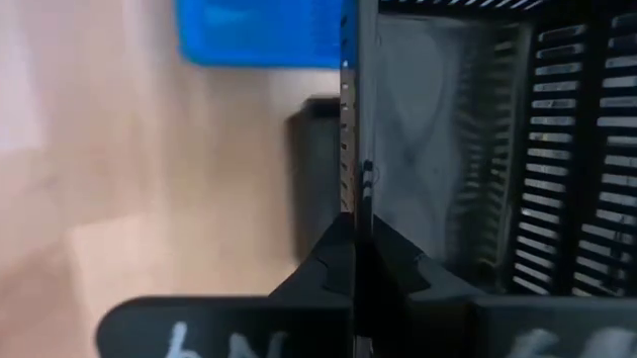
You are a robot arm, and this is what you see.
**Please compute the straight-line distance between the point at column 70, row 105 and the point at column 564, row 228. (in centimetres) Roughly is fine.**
about 28 cm

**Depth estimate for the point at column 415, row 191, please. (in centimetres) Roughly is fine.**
about 19 cm

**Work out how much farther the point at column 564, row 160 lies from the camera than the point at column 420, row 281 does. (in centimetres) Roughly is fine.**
about 11 cm

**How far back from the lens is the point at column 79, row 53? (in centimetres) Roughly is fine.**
about 18 cm

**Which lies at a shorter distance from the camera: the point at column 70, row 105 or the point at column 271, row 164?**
the point at column 70, row 105

